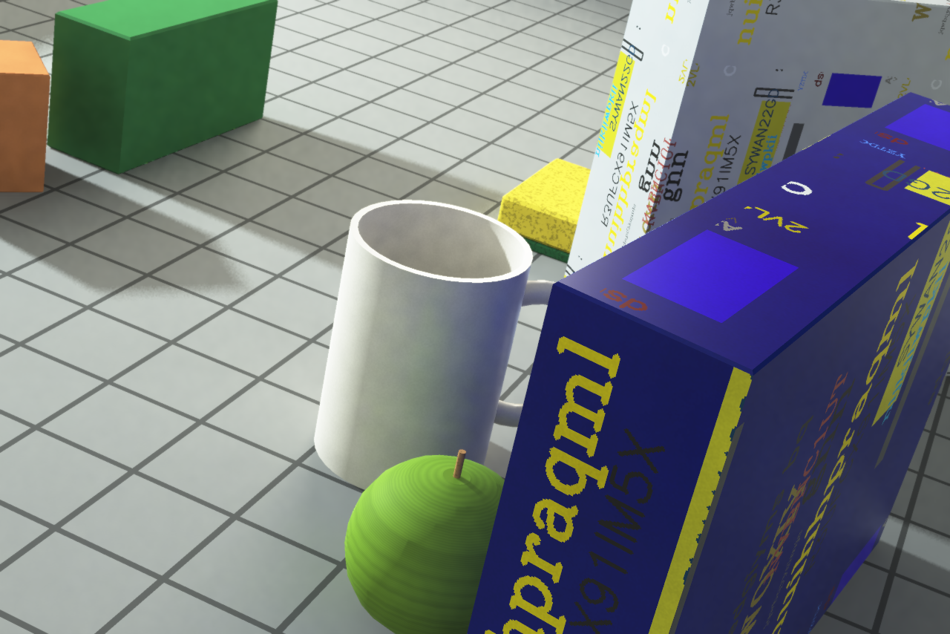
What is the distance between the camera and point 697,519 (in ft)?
1.057

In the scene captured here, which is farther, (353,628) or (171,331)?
(171,331)

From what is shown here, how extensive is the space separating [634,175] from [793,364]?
32.2cm

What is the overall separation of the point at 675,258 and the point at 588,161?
620 millimetres

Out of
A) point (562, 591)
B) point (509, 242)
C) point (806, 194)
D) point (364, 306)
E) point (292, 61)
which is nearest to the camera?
point (562, 591)

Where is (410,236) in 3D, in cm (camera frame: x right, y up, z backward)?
(-2.7, 3.4, -58.8)

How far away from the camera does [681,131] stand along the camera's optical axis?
0.618m

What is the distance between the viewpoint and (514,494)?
35.0 cm

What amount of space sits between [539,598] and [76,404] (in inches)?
11.49

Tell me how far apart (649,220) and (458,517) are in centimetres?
22.1

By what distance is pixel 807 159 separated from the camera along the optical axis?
44.2 centimetres

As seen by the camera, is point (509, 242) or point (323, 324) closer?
point (509, 242)

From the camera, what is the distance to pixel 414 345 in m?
0.535

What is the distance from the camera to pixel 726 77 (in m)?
0.612

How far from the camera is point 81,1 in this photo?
1.059m

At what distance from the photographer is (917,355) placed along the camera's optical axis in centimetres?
48.6

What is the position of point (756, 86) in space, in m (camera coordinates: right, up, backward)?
(0.124, 0.102, -0.621)

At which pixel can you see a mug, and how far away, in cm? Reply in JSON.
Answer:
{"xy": [421, 337], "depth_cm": 53.3}
